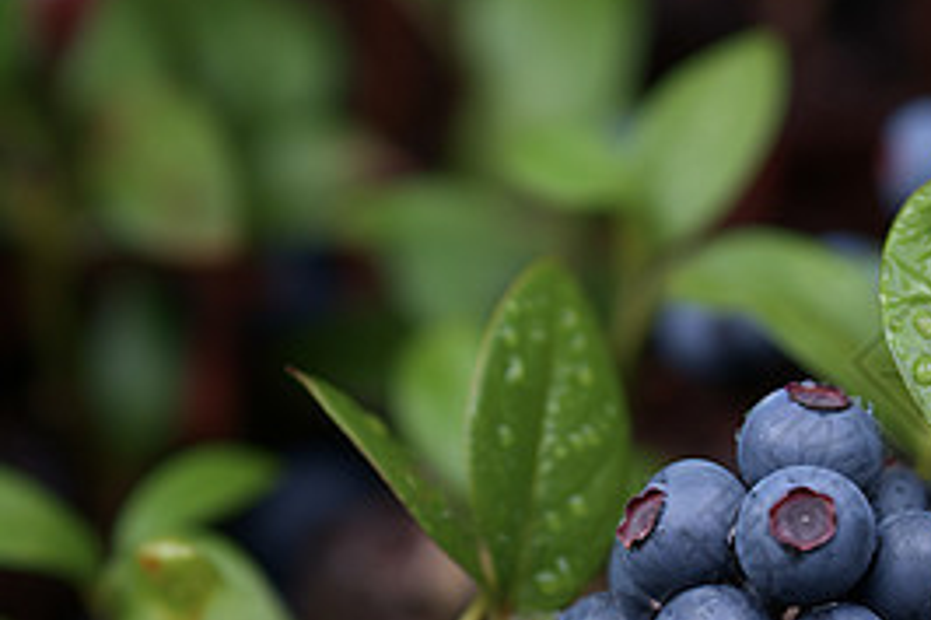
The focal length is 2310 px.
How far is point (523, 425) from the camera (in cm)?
20.5
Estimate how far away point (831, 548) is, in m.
0.178
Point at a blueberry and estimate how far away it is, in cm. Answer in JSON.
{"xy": [810, 436], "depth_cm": 18.6}
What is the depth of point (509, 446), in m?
0.204
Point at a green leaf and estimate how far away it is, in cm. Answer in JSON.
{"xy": [547, 443], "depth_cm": 20.7}
